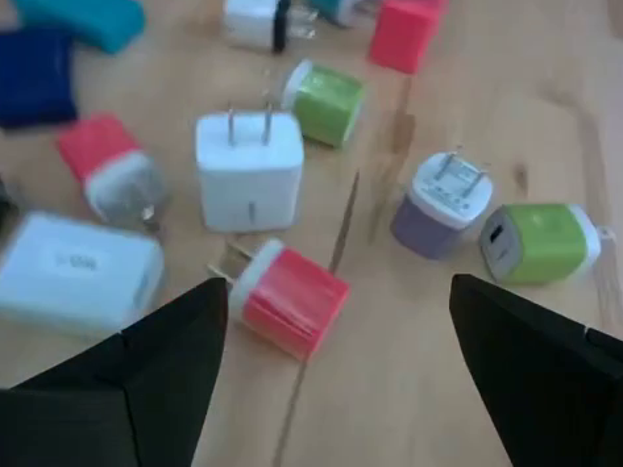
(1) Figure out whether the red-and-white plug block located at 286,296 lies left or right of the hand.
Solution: left
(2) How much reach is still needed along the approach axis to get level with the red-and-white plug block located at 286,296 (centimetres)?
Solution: approximately 3.6 centimetres
